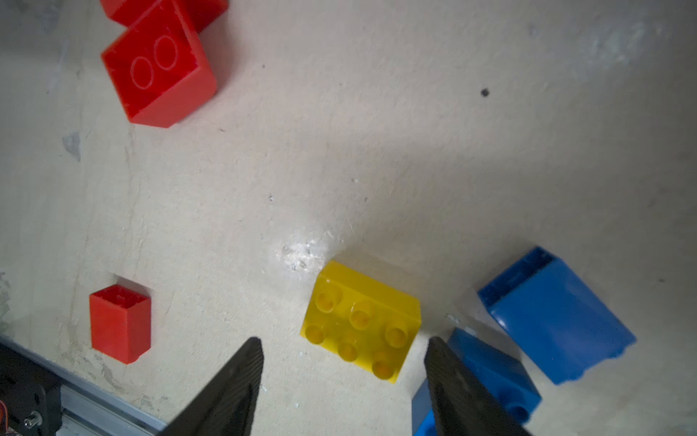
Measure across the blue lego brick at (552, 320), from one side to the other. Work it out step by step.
Actual span ~ 3.2 cm
Edge pixels: (522, 349), (587, 287)
Apparent span = sqrt((587 - 522)**2 + (349 - 287)**2) = 90 px
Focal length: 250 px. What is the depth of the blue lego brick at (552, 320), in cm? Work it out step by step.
Distance from the camera = focal length * actual span / apparent span = 250 * 3.2 / 90 = 8.9 cm
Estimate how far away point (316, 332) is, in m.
0.113
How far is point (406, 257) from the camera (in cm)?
11.8
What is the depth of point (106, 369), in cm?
19.1
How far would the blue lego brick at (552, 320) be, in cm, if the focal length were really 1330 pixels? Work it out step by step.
Distance from the camera = focal length * actual span / apparent span = 1330 * 3.2 / 90 = 47.3 cm
